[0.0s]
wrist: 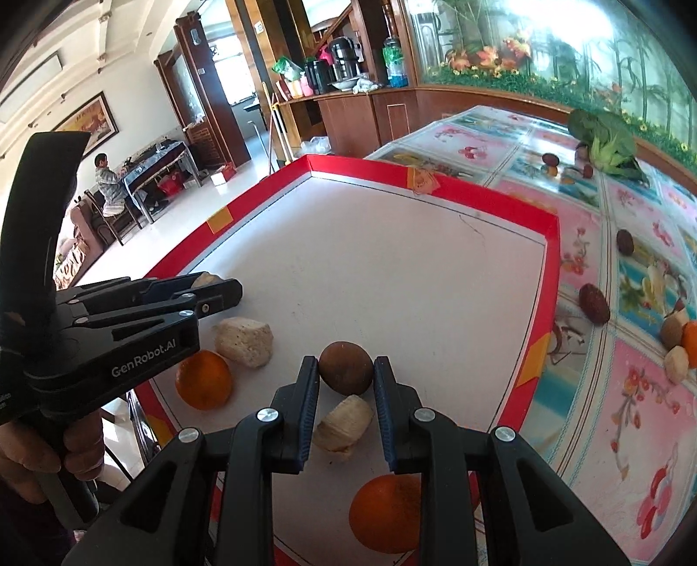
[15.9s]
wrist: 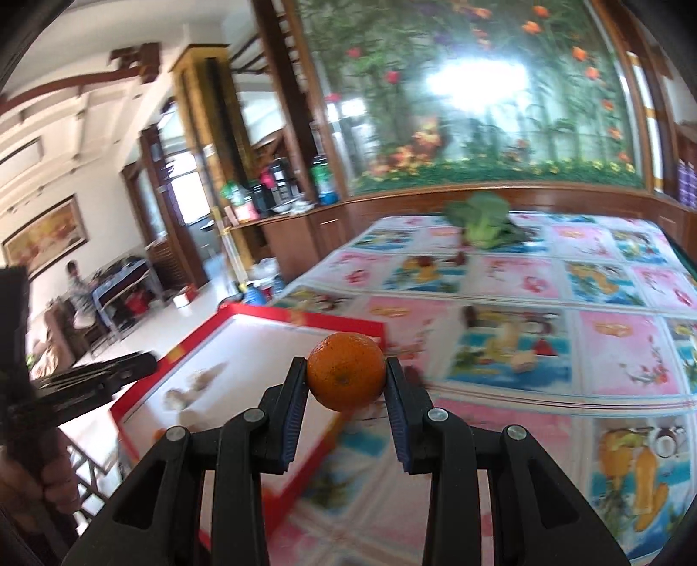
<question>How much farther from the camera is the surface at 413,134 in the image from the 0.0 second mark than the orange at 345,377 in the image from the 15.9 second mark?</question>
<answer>242 mm</answer>
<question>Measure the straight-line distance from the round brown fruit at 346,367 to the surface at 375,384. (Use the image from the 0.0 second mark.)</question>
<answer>15 mm</answer>
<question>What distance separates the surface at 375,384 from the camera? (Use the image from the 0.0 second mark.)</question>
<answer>107 mm</answer>
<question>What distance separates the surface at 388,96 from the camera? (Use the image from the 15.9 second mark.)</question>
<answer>1126 mm</answer>
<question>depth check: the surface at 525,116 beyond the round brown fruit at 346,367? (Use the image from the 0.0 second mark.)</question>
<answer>Yes</answer>
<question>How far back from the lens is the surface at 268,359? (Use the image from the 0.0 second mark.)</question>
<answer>142 mm</answer>
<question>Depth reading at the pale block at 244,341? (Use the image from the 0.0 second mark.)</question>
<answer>125 mm</answer>
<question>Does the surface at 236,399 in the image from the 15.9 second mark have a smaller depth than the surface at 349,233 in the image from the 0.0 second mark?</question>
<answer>No</answer>
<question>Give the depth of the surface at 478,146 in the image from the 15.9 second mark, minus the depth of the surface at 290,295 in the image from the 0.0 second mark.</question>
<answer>885 mm</answer>
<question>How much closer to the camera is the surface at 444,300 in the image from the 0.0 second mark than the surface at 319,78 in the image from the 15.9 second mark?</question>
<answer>1059 mm</answer>
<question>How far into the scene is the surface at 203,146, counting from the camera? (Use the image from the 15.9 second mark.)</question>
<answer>1768 mm</answer>
